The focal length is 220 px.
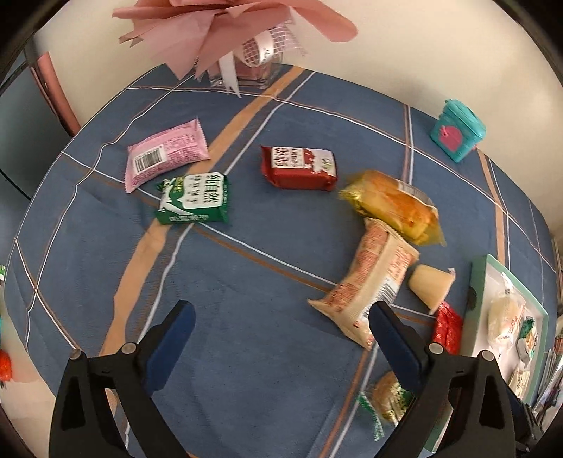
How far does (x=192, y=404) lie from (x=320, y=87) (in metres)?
0.497

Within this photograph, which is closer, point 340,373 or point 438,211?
point 340,373

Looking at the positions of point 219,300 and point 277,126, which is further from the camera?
point 277,126

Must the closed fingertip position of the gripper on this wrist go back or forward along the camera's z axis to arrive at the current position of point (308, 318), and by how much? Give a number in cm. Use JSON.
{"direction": "forward", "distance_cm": 4.9}

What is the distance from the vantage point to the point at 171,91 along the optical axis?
31.3 centimetres

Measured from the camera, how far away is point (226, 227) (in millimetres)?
209

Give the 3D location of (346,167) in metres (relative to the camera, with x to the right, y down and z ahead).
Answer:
(0.081, -0.090, 0.244)

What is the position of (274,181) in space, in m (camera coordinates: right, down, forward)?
(-0.006, -0.063, 0.221)

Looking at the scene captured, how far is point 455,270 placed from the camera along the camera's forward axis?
7.86 inches

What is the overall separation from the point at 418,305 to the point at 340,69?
443 millimetres

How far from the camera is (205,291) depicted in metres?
0.185

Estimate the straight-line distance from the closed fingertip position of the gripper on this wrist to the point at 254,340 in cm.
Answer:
6.7

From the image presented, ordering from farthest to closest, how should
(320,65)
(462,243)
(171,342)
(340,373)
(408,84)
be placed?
(320,65) → (408,84) → (462,243) → (340,373) → (171,342)

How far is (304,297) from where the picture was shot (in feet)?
0.612

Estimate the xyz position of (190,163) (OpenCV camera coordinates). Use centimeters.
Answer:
(-11.4, -9.8, 24.4)

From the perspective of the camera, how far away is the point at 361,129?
275 mm

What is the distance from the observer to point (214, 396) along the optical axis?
0.151m

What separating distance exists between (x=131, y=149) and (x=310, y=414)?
36.5cm

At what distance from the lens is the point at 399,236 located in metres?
0.180

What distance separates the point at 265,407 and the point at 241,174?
0.238m

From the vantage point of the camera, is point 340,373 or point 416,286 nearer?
point 340,373

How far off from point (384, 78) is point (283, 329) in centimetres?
47.1

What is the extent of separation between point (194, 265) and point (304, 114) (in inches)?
10.17

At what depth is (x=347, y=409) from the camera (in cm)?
14.6

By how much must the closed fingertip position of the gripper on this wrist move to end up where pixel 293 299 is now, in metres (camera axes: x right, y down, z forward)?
(0.011, 0.017, 0.055)

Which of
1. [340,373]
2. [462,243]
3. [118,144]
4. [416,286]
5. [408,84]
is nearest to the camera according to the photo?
[340,373]

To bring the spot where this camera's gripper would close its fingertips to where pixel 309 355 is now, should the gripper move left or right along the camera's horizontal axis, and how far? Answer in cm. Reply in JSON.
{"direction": "right", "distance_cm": 2.5}
